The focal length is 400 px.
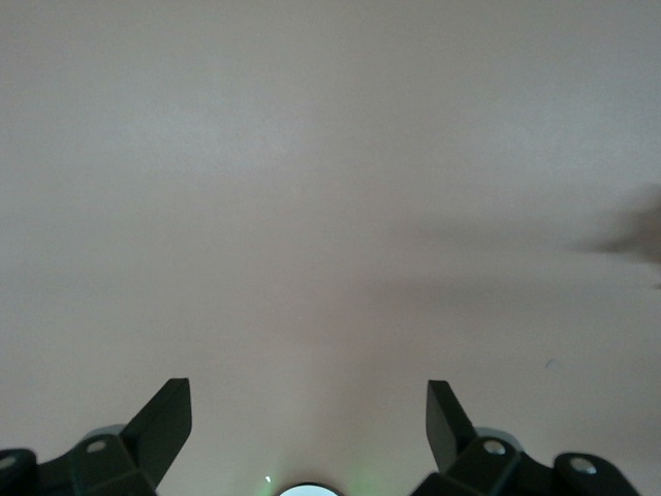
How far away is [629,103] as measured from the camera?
0.567 meters

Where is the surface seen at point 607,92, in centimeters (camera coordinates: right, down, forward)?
(39.0, -22.8, 56.5)

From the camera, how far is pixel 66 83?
57.9 cm

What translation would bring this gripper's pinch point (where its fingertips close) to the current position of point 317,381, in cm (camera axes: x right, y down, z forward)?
(-1.6, 15.2, 49.9)

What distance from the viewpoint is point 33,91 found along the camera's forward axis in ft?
1.909

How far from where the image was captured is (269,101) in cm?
57.8

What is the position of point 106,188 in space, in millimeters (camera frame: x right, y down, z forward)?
(-347, -98, 608)

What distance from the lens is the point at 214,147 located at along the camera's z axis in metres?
0.592

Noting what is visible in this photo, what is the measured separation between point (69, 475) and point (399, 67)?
586 millimetres

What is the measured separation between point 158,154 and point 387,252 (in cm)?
37.6

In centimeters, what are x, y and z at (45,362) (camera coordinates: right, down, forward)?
(-48.4, 18.5, 66.8)

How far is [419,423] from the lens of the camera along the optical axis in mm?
674

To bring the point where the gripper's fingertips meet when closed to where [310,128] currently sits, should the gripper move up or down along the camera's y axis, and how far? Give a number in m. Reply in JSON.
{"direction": "up", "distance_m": 0.243}

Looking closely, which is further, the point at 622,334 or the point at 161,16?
the point at 622,334

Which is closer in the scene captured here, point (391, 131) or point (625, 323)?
point (391, 131)

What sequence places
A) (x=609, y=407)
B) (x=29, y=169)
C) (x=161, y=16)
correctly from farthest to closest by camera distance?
(x=609, y=407), (x=29, y=169), (x=161, y=16)

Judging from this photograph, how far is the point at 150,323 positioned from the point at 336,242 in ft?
1.090

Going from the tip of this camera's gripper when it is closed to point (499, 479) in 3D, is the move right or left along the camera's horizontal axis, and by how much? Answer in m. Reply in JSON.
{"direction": "right", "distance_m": 0.049}

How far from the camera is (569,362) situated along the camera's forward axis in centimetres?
64.7

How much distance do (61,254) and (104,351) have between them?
0.173 metres

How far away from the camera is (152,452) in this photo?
0.395ft

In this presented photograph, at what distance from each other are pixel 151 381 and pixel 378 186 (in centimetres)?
49.6

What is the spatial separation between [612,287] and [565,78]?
1.072ft

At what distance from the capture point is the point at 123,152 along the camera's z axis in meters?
0.597

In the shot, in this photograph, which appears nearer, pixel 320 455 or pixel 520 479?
pixel 520 479

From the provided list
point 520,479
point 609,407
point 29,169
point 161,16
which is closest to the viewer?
point 520,479

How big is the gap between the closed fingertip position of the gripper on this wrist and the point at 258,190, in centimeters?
47.7
